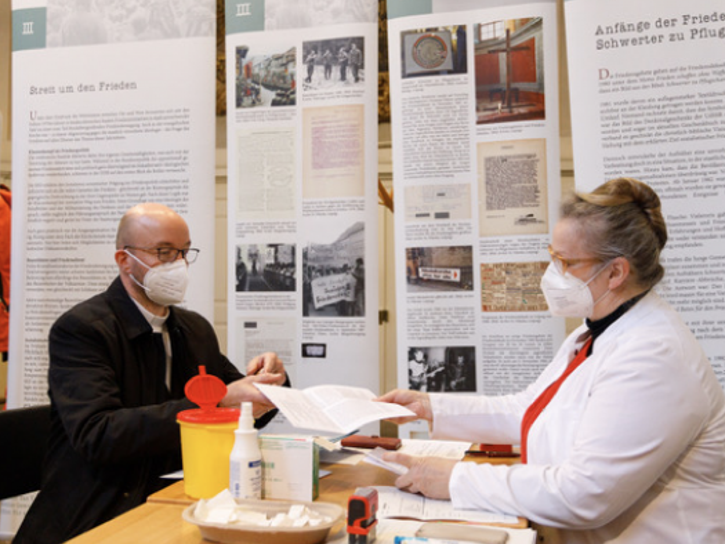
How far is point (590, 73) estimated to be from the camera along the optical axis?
2977mm

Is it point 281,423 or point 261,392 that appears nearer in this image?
point 261,392

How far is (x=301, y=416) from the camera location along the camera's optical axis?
1.48 meters

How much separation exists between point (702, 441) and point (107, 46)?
10.7 feet

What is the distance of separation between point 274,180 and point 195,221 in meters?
0.44

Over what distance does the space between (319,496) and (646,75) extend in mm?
2297

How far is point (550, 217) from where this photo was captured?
3005 millimetres

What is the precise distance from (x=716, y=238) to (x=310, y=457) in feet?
7.04

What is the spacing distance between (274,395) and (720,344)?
6.75ft

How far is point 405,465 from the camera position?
61.8 inches

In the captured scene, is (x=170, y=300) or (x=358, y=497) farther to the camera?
(x=170, y=300)

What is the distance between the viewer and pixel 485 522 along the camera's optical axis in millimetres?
1356

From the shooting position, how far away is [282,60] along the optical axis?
3336 mm

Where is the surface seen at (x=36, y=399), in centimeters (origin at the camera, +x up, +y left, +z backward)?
(-64, 163, -344)

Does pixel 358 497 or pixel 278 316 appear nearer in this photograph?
pixel 358 497

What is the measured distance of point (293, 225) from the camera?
3285 millimetres

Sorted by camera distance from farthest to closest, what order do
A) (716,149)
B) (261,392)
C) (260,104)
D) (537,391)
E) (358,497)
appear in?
1. (260,104)
2. (716,149)
3. (537,391)
4. (261,392)
5. (358,497)

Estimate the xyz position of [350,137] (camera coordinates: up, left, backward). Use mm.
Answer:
(635, 59, -3237)

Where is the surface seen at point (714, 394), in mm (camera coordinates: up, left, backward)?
(-266, -766, -1489)

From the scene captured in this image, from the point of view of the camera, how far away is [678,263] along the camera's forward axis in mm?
2852

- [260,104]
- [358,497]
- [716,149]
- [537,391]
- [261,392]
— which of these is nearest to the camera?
[358,497]

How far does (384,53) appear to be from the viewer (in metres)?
5.12

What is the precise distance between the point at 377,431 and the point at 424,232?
3.07 ft
